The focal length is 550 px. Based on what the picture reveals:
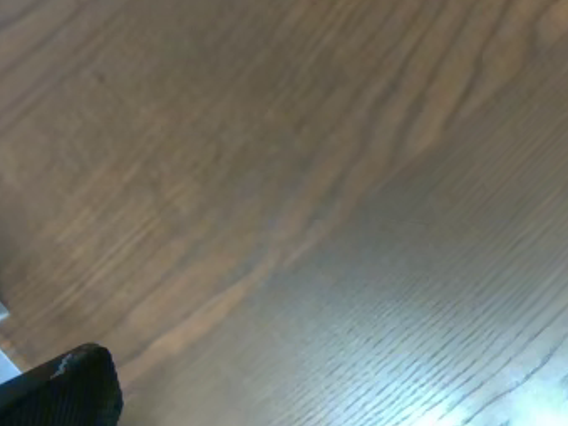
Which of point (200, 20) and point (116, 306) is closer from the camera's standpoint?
point (200, 20)

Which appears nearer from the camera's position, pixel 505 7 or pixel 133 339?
pixel 505 7

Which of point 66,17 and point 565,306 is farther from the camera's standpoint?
point 66,17

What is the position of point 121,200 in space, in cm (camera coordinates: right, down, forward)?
(-10.8, -0.9, 39.2)

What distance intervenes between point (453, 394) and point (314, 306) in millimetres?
114

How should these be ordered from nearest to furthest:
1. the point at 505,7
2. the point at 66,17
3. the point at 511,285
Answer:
1. the point at 505,7
2. the point at 511,285
3. the point at 66,17

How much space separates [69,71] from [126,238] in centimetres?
11.8

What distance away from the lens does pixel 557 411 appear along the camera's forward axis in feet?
1.155

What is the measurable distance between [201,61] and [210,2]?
0.125 ft

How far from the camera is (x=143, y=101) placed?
0.379m

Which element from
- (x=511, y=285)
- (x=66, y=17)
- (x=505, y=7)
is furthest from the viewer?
(x=66, y=17)

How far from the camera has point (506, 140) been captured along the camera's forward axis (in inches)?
13.16

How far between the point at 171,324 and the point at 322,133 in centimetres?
17.0

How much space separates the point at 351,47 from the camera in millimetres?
346

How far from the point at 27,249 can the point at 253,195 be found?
16.5 centimetres

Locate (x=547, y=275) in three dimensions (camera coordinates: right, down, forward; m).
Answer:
(0.175, 0.042, 0.341)

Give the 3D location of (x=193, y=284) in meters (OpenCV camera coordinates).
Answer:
(-0.060, 0.049, 0.391)

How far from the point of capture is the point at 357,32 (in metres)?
0.344

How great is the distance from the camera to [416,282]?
359mm

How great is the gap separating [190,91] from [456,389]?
0.889ft

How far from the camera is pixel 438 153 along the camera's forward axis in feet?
1.130

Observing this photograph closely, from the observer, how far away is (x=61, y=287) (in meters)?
0.410

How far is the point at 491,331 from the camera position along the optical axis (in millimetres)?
354
